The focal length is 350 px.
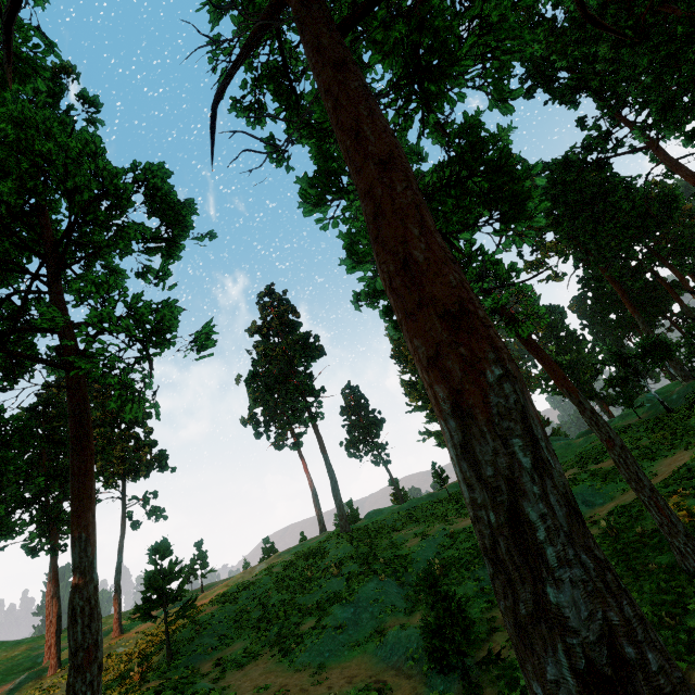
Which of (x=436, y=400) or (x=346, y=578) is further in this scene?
(x=346, y=578)

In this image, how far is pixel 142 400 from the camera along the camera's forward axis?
890cm

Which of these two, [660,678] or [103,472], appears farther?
[103,472]

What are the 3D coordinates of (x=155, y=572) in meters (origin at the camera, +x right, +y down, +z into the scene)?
(-11.71, 13.77, 21.23)

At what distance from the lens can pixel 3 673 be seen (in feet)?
114

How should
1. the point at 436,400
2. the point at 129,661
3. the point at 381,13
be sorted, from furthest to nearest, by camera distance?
the point at 129,661
the point at 381,13
the point at 436,400

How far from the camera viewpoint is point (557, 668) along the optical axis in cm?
118

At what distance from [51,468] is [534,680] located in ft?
136

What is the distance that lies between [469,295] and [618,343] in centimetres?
8118

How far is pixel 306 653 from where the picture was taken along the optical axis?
50.9 ft

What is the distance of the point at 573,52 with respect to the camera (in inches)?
873

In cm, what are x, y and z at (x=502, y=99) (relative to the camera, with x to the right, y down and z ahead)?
(281, -451, 632)

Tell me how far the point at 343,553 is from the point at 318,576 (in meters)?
2.45

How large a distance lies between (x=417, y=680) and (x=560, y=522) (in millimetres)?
14581

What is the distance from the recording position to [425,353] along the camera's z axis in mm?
1879

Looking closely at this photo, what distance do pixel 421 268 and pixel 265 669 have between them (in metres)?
20.9

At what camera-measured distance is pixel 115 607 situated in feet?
101

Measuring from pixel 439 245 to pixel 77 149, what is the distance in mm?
10644

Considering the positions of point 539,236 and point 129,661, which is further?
point 539,236

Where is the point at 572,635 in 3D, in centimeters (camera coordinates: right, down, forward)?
(76, 98, 118)

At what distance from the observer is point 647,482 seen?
1145cm

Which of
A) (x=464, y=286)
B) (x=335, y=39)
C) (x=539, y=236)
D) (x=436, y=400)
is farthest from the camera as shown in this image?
(x=539, y=236)

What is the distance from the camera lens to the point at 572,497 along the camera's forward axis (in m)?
1.49
